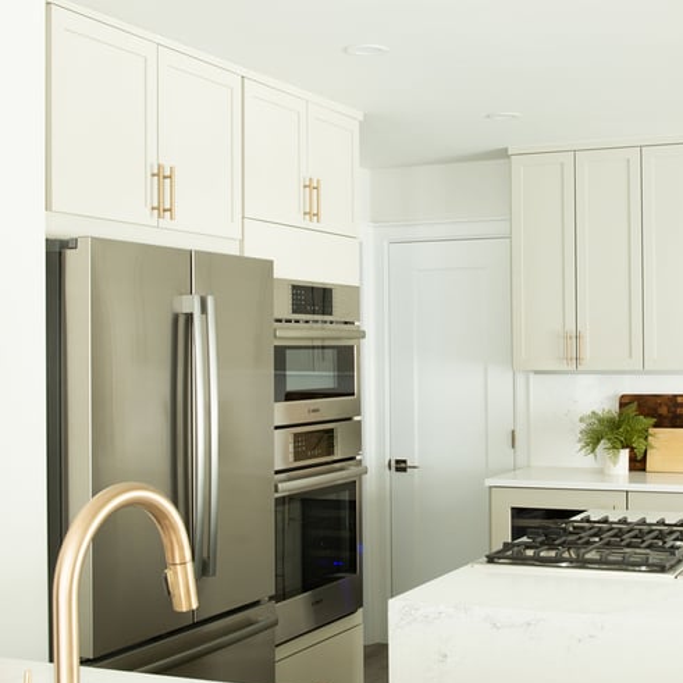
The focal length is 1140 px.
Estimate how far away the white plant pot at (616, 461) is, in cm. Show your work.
Edges: (620, 448), (620, 477)
Actual span ≈ 12.8 cm
Span in the image = 477 - 448 = 29 px
Distance = focal length * actual span / span in the image = 1140 * 12.8 / 29 = 503.2 cm
